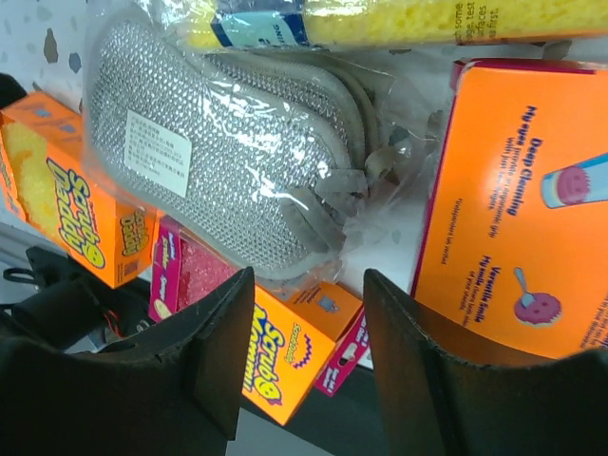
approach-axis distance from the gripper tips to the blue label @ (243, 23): 1.3 in
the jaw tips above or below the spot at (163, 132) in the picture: Below
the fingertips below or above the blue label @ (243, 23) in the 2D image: Below
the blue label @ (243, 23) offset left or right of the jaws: Left by 0.7 in
